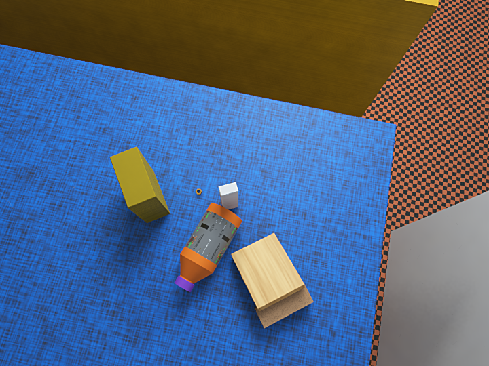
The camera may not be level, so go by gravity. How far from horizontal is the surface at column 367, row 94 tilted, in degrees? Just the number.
90

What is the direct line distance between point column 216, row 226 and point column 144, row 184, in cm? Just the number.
12.8

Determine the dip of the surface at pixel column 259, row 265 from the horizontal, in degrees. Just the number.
18

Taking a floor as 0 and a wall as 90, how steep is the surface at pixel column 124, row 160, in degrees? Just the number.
0

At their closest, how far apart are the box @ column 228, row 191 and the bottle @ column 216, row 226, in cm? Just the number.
0.5

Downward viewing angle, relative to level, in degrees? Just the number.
73

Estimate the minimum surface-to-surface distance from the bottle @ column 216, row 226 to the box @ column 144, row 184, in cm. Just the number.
5.8

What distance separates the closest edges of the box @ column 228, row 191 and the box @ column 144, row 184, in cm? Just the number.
9.1

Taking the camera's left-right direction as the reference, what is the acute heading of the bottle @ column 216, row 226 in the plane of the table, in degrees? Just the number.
61

